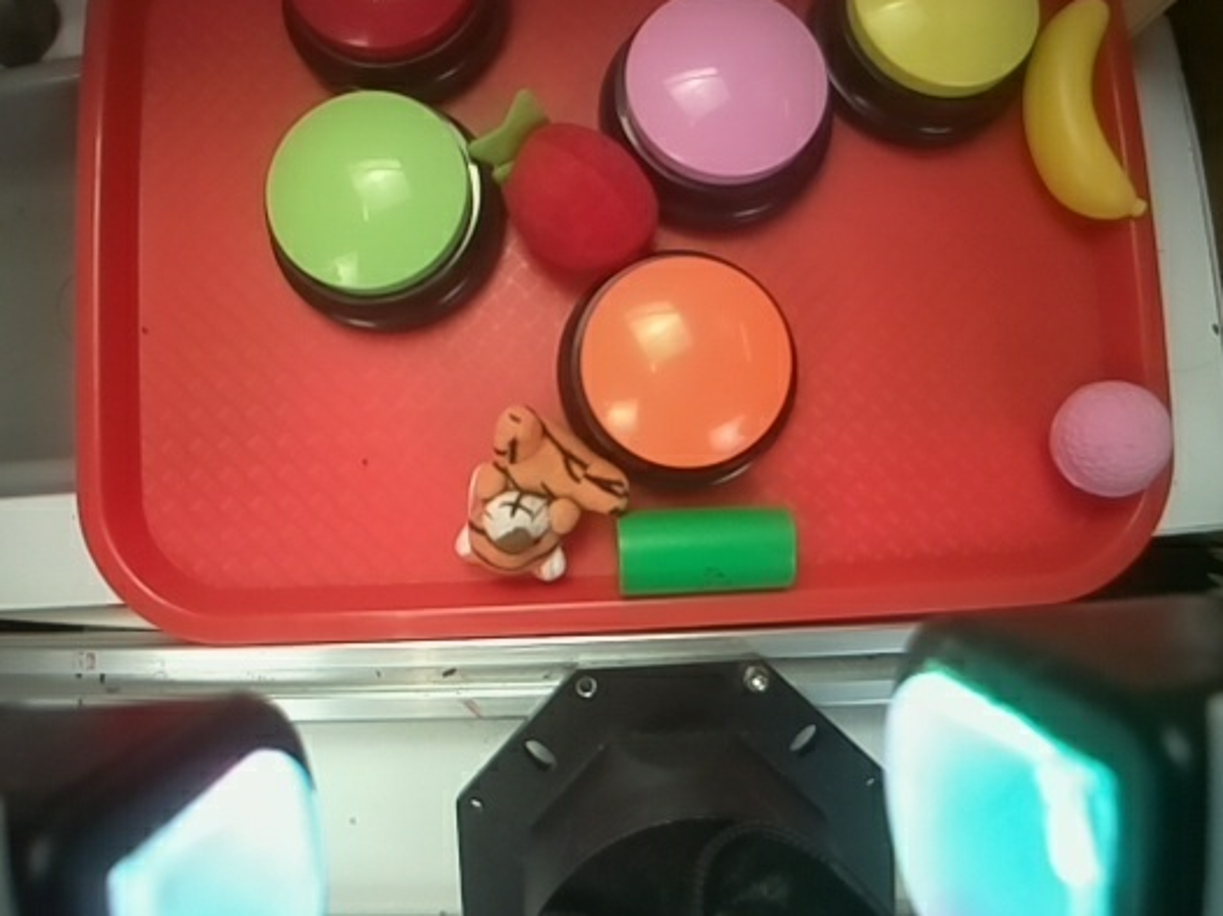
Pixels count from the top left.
Grasp planning: width of the domed button at (718,87)?
(A) 76 millimetres
(B) 50 millimetres
(A) 76 millimetres

Estimate depth: the small ball at (1112,437).
(A) 190 millimetres
(B) 266 millimetres
(C) 373 millimetres
(B) 266 millimetres

Estimate how far from the lens the domed button at (718,87) is.
(A) 543 millimetres
(B) 269 millimetres
(C) 134 millimetres
(B) 269 millimetres

Estimate how far the domed button at (718,87) lies from the small ball at (1112,437) in the physical scene.
(A) 657 millimetres
(B) 351 millimetres
(C) 188 millimetres
(C) 188 millimetres

